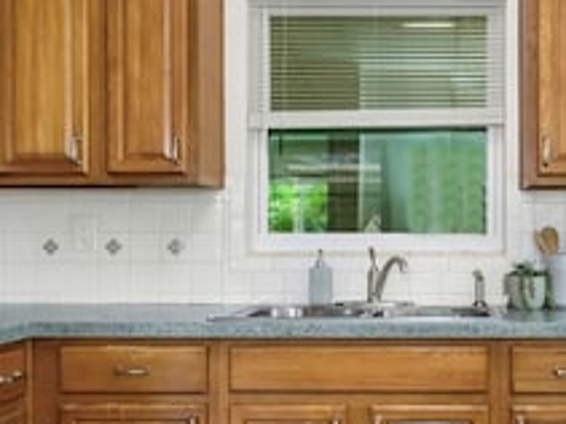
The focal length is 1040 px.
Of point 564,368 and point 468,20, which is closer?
point 564,368

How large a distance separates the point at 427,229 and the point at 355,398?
0.97 meters

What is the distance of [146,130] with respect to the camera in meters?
3.26

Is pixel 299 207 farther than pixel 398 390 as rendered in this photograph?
Yes

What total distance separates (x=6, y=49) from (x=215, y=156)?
79cm

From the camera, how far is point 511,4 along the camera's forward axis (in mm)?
3708

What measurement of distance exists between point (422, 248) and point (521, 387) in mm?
834

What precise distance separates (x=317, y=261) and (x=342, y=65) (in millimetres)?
727

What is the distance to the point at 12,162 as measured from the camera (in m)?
3.26

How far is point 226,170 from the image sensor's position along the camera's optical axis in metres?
3.72

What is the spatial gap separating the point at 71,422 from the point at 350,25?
1.76 meters

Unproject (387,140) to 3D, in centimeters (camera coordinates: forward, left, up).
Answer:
(382, -38, 26)

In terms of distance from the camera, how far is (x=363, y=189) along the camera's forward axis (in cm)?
381

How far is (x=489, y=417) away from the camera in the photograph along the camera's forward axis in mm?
2985

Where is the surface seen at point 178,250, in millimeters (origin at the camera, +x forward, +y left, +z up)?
(3698, 377, -140)

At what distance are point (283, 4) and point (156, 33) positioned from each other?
667 millimetres

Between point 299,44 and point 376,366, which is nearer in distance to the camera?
point 376,366

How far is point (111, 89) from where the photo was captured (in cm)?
325

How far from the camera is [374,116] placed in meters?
3.79

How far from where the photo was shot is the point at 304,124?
378cm

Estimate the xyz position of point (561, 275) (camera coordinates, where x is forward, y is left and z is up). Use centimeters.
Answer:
(356, -93, -21)
